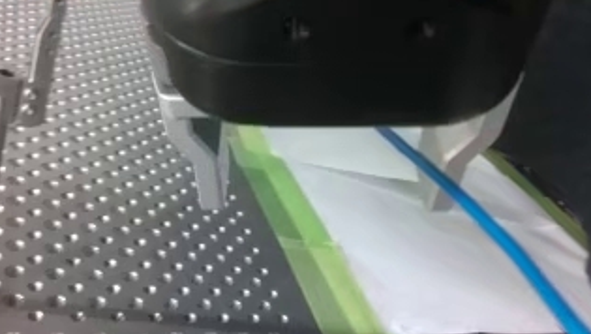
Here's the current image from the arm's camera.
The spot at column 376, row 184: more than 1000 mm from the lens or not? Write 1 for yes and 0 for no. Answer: 0
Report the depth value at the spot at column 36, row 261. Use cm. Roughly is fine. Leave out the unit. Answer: 31
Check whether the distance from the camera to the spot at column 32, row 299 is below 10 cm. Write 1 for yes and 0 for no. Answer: 0
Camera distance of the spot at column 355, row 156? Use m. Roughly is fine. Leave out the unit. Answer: 0.60
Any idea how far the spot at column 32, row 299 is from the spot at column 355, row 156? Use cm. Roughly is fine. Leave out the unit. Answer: 38
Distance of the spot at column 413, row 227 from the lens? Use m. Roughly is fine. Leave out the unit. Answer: 0.52
